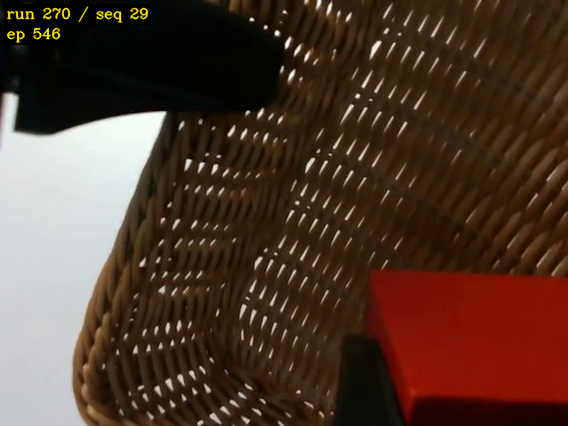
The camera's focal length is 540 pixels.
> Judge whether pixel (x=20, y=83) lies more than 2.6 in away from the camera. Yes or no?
Yes.
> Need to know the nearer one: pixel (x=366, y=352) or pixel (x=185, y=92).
pixel (x=366, y=352)
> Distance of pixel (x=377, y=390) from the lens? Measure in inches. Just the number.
3.6
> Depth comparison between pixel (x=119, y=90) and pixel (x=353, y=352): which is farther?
pixel (x=119, y=90)
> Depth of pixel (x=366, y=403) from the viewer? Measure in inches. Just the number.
3.5
